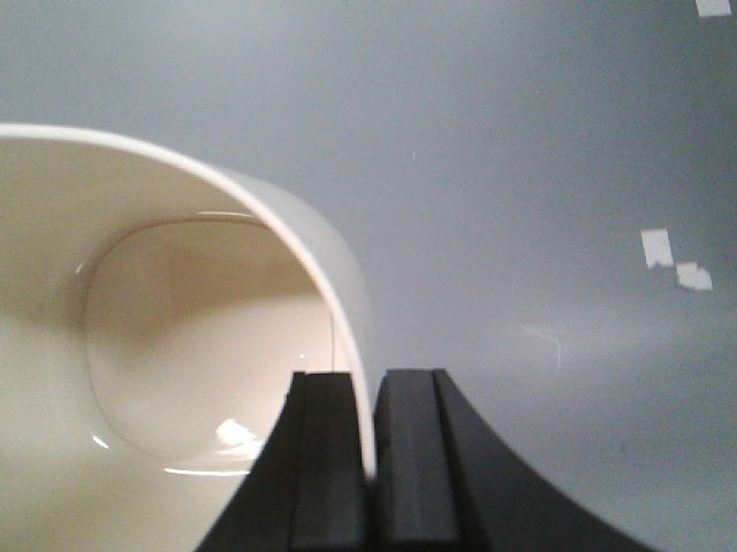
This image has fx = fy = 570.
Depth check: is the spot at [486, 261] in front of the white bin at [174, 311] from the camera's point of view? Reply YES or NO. NO
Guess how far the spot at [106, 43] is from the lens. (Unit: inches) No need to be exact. It's roughly 51 in from the lens.
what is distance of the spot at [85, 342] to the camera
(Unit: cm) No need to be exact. 19 cm from the camera.
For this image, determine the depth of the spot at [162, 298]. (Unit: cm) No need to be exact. That's 18 cm.
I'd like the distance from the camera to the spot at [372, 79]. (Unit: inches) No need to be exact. 48 in or so.
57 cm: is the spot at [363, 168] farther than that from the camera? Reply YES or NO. YES
